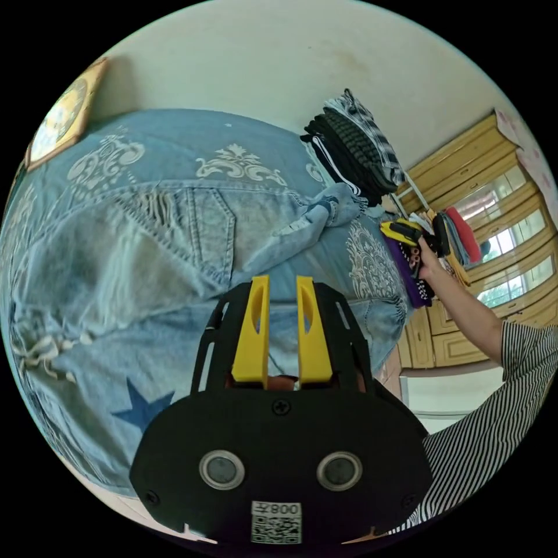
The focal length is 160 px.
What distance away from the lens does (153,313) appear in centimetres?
18.3

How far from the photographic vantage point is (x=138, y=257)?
195mm

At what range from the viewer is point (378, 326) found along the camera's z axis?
43.5cm

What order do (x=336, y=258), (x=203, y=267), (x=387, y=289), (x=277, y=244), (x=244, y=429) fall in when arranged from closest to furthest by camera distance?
(x=244, y=429) < (x=203, y=267) < (x=277, y=244) < (x=336, y=258) < (x=387, y=289)

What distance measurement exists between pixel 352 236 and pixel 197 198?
500mm

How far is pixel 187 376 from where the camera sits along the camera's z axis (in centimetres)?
19.1

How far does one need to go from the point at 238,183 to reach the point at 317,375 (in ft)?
1.434

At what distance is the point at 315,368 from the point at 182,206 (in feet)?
1.164

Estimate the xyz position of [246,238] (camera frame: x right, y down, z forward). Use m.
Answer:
(-0.071, -0.094, 0.321)

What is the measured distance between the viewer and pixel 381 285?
0.542 metres

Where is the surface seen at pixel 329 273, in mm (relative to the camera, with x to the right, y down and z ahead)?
(126, -28, 415)

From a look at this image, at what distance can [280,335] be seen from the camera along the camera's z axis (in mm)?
292

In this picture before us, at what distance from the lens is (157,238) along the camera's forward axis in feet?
0.741

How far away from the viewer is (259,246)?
0.332m

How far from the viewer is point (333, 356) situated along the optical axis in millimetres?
69

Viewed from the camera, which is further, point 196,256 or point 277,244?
point 277,244

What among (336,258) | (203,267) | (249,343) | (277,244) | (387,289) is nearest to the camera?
(249,343)

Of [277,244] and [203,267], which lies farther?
[277,244]

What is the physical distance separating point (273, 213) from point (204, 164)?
0.745 ft

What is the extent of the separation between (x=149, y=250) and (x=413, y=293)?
0.964 meters

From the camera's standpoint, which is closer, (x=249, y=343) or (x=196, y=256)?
(x=249, y=343)

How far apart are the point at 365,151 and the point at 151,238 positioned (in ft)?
2.344

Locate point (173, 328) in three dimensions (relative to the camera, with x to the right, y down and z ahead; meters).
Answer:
(-0.160, 0.066, 0.205)
